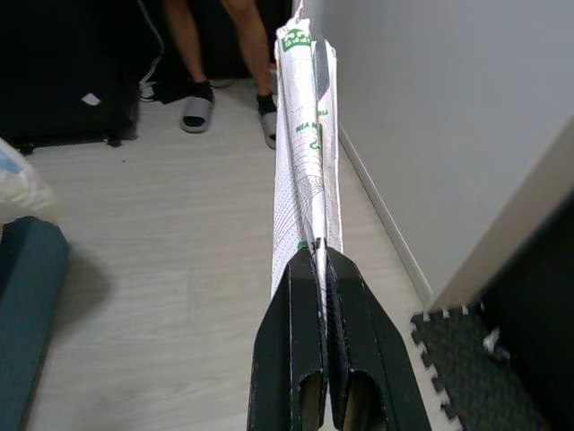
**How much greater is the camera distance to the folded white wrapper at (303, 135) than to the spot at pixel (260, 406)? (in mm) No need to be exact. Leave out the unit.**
64

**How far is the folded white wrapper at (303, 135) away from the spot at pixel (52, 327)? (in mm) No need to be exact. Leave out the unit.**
1040

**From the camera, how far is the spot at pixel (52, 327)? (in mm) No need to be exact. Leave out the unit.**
915

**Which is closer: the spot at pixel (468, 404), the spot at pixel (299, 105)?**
spot at pixel (299, 105)

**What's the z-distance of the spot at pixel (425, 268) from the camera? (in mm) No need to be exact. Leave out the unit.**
914

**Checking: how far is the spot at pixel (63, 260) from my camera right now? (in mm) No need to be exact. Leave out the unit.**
985

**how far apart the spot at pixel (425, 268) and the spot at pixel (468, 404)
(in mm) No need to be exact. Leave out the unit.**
305

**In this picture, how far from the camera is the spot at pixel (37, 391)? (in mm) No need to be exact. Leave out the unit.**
832

